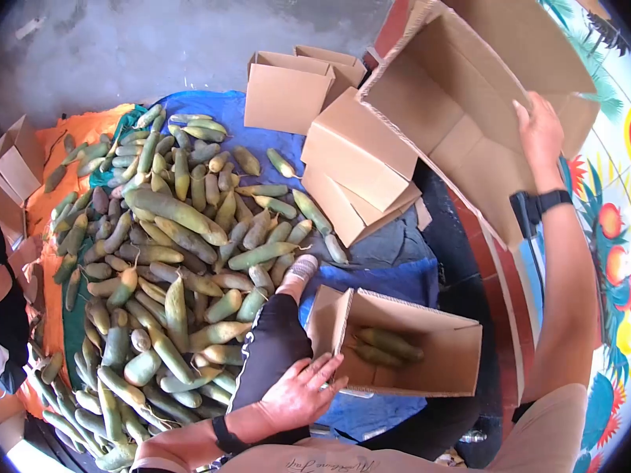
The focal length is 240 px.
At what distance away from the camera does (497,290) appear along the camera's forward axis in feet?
1.993

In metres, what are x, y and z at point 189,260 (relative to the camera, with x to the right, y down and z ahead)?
(-0.392, 0.076, 0.686)

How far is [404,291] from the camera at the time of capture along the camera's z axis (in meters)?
0.971

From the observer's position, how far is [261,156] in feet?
3.370

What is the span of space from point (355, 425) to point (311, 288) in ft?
1.837

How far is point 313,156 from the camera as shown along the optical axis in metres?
0.805

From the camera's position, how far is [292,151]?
1063 mm

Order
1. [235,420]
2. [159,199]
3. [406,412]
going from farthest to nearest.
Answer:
[406,412] → [159,199] → [235,420]

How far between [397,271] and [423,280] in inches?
5.84

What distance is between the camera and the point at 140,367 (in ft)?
1.424

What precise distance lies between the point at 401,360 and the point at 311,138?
74.4 cm

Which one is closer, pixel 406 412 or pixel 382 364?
pixel 382 364

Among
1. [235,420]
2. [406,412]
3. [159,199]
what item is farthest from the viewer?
[406,412]

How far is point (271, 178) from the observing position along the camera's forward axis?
977mm

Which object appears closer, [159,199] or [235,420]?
[235,420]

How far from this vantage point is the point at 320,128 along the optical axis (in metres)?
0.672

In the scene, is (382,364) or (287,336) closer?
(287,336)

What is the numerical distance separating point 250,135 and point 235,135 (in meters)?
0.069

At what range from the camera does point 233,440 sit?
0.803ft

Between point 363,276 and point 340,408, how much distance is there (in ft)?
1.671

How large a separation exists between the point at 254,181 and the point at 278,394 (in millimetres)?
824

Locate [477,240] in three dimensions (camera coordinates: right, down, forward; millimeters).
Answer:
(552, 14, 697)

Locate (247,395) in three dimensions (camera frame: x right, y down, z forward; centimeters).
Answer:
(-10.9, 26.0, 32.4)
